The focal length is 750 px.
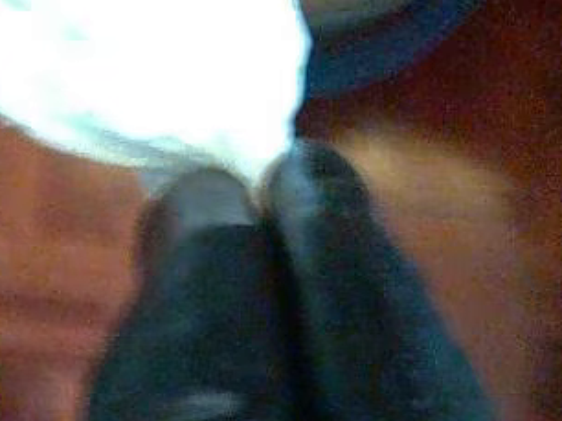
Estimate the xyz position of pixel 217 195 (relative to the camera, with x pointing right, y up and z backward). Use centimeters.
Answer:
(-0.7, 0.2, -8.3)

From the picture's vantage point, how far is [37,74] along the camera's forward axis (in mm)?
96

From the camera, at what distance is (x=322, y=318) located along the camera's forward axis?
0.199 ft

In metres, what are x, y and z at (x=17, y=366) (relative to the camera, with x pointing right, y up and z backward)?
(-0.228, -0.136, -0.621)

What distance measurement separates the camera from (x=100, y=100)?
0.095 m

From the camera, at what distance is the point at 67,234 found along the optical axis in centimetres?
61.8

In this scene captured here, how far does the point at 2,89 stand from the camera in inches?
3.79

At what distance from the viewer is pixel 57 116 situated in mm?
97

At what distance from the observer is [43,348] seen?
620mm

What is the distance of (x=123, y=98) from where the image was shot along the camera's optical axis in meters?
0.096

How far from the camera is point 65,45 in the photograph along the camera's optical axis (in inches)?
3.79
